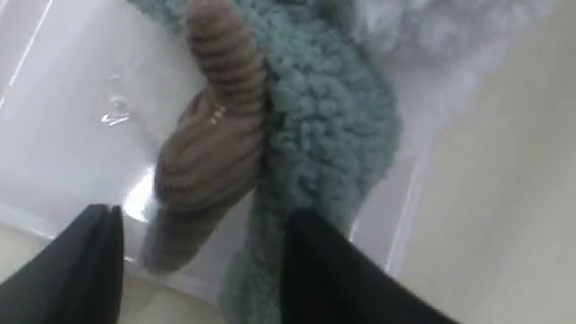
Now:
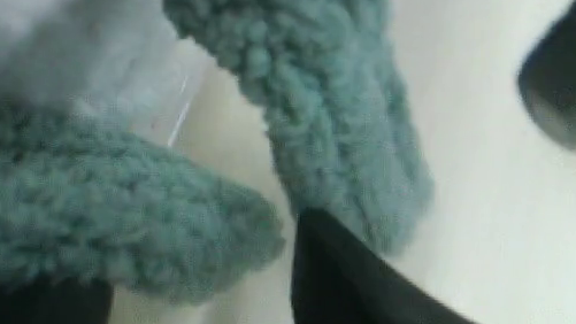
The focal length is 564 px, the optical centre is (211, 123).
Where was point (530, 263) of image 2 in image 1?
out of view
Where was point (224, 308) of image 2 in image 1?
[421, 233]
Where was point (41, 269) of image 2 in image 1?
on the gripper
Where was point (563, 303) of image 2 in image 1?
out of view
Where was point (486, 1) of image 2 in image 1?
out of view
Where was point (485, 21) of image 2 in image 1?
out of view
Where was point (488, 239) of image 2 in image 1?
out of view
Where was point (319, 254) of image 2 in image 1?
on the gripper
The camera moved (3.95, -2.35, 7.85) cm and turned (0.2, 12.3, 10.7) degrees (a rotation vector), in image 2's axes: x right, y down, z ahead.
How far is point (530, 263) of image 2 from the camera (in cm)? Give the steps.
In image 1: out of view, so can't triangulate
Estimated depth ~ 21.6 cm
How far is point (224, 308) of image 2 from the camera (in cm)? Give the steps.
In image 1: (421, 233)
Lens distortion: small
Corrected for the turn = (421, 233) rotated by (-0.2, -12.3, -10.7) degrees = (308, 201)
Disparity in y = 201 - 308 = -107 px
Pixels from centre = 201 - 123 = 78 px
Depth = (focal length * move down - pixels from centre * move ahead) / disparity = (564 * (-2.35) - 78 * 7.85) / (-107) = (-1325.4 - 612.3) / (-107) = -1937.7 / (-107) = 18.1 cm
